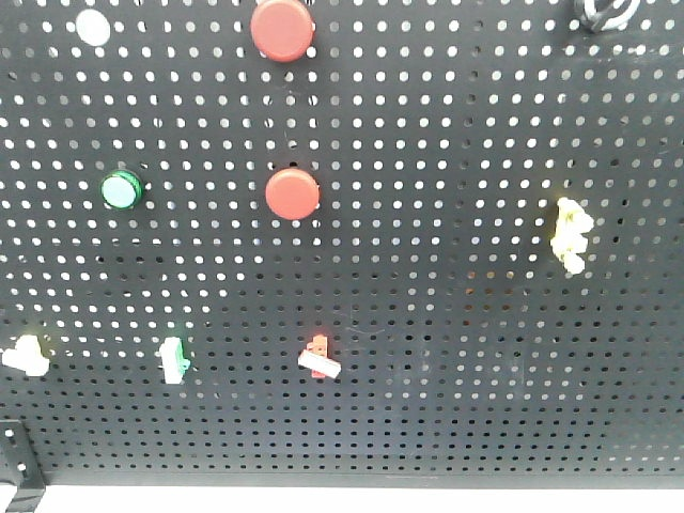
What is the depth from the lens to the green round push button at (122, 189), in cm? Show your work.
Opposite edges: (100, 189), (143, 189)
Real size ≈ 3.2 cm
Size in pixels = 143 − 100 = 43 px
Focal length ≈ 530 px
Depth = focal length × real size / size in pixels = 530 × 3.2 / 43 = 39.4 cm
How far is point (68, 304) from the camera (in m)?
0.45
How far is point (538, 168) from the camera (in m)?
0.39
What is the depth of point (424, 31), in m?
0.35
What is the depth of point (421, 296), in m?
0.44
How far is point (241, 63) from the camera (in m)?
0.36
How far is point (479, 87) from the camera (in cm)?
36.6
